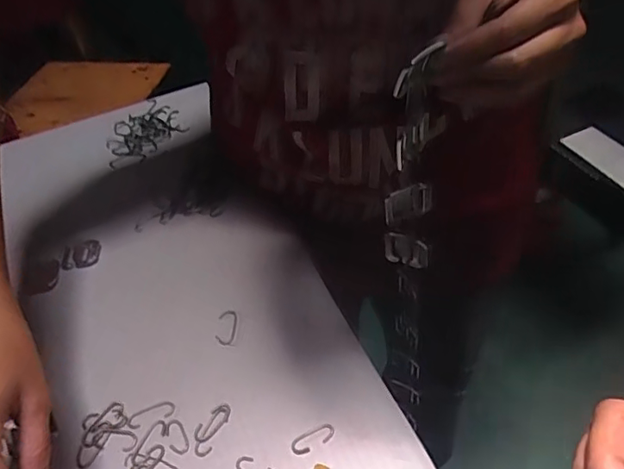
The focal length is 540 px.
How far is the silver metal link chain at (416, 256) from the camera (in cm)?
43.5
